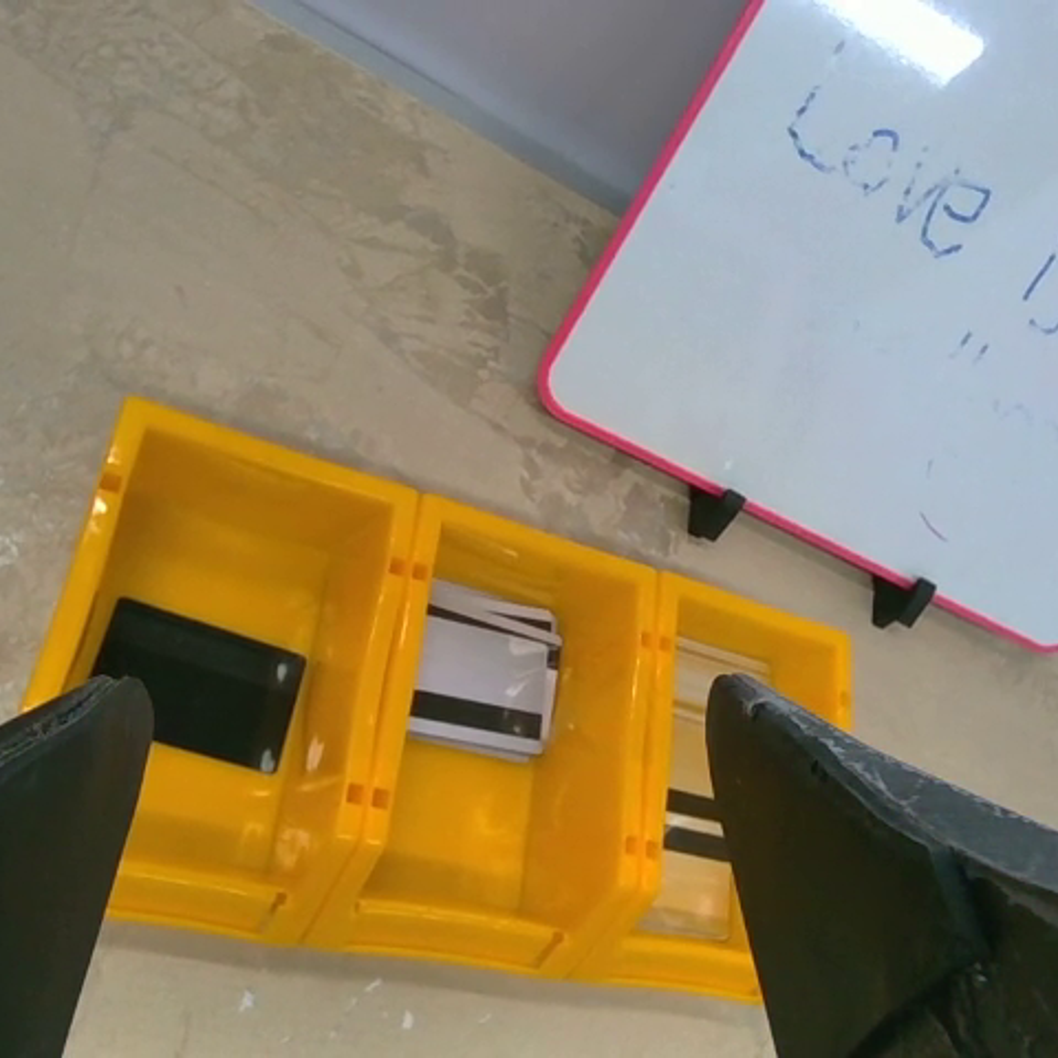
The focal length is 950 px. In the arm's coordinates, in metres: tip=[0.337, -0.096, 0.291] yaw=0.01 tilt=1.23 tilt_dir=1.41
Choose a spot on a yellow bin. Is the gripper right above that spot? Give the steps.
Yellow bin: pixel (494, 869)
Spot straight below the gripper: (139, 817)
Error right in the image ≈ 0.161 m
Error up in the image ≈ -0.016 m
Image right, in the arm's axes = (cos(yaw), sin(yaw)) = (cos(0.01), sin(0.01)) = (1.000, 0.010)
Image up, in the arm's axes = (-sin(yaw), cos(yaw)) = (-0.010, 1.000)
Move = error right × image right + error up × image up = 0.161 × (1.000, 0.010) + (-0.016) × (-0.010, 1.000) = (0.161, -0.014) m
New position = tip + move = (0.337, -0.096) + (0.161, -0.014) = (0.498, -0.110) m
Distance to move = √(0.161² + (-0.014)²) = 0.162 m
Lined up (within 0.02 m)? 0.162 ≥ 0.02, so no
